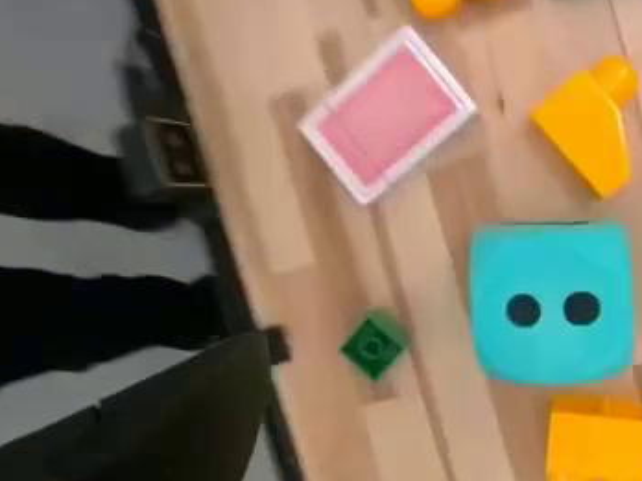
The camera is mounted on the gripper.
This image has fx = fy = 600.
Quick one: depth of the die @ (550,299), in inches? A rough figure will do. roughly 11 inches
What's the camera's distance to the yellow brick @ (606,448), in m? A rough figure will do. roughly 0.32 metres
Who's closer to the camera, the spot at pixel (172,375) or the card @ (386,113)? the spot at pixel (172,375)
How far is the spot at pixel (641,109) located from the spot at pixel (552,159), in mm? roughly 58 millimetres
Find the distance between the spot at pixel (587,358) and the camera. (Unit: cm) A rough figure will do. roughly 27 centimetres
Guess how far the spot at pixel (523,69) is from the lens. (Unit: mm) roughly 348 millimetres
